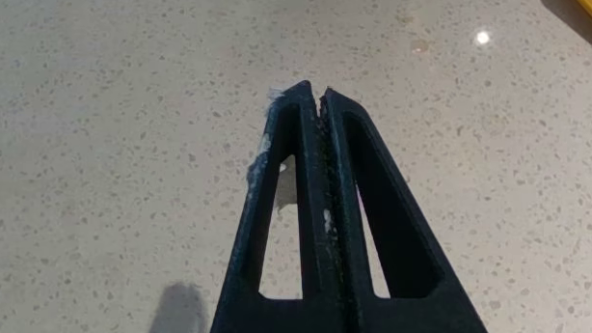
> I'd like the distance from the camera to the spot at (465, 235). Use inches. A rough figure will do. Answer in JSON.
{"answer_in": 14}
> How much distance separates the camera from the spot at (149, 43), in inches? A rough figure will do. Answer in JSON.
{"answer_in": 16}
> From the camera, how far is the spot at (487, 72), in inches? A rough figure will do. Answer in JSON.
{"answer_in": 16}
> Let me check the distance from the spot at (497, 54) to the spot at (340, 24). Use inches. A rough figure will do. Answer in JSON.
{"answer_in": 4}
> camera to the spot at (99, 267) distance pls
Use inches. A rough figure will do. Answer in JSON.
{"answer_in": 13}
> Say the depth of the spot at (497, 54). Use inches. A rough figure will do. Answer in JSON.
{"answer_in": 16}
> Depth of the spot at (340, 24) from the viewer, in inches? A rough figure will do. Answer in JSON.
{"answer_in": 17}
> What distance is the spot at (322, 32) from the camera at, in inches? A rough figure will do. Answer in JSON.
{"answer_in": 16}
